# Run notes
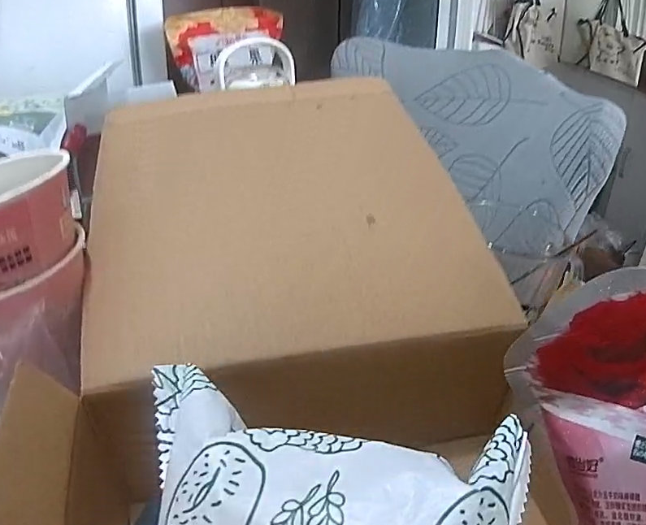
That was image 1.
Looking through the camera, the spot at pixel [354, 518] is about 72 millimetres away.
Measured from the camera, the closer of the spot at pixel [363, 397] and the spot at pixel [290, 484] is the spot at pixel [290, 484].
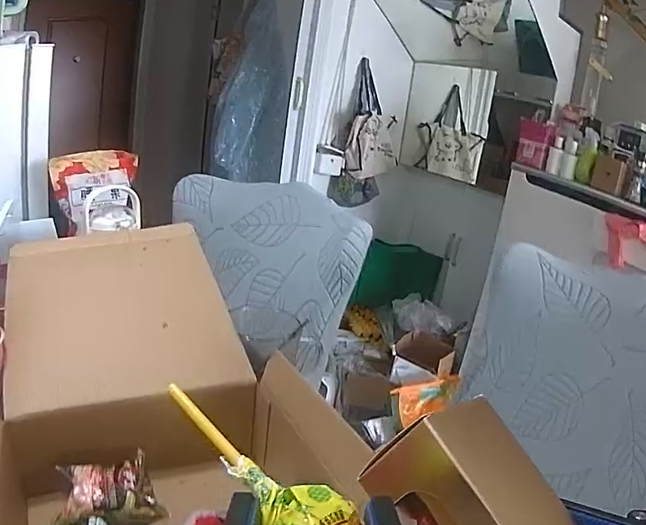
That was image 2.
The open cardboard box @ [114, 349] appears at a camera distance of 418 millimetres.
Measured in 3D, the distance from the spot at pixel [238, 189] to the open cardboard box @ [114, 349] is 508 millimetres.
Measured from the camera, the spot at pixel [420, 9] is 2168 millimetres away.
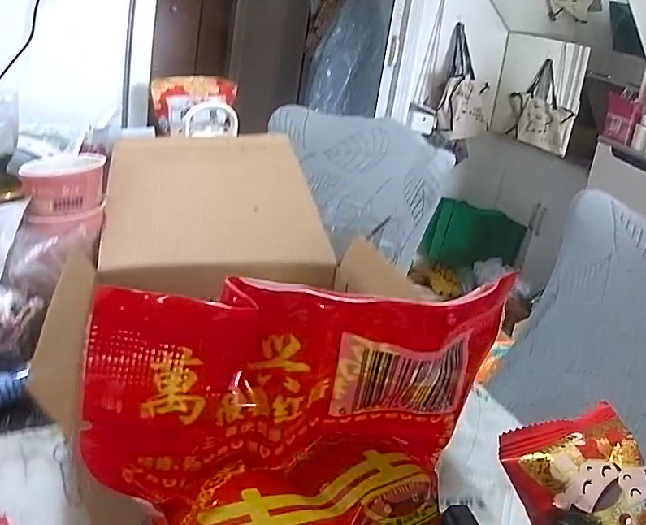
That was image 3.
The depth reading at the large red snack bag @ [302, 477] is 88 millimetres.
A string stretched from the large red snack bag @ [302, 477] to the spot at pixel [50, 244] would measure 353 millimetres.
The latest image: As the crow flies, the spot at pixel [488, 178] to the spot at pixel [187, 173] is 2079 millimetres.
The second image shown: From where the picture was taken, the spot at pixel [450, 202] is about 2268 millimetres away.
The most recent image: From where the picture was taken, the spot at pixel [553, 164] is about 2076 millimetres away.
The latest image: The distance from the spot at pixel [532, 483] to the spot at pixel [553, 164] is 2256 millimetres.
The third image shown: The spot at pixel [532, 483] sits 115 millimetres from the camera.
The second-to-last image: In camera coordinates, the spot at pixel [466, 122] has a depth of 2522 millimetres.
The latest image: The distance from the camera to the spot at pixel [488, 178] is 2367 millimetres.
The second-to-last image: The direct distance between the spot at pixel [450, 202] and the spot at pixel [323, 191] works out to 599 millimetres.
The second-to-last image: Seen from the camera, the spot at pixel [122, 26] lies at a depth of 3323 millimetres.
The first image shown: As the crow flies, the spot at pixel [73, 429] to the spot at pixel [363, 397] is 141 millimetres.
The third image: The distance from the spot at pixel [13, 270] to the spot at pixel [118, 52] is 737 millimetres.
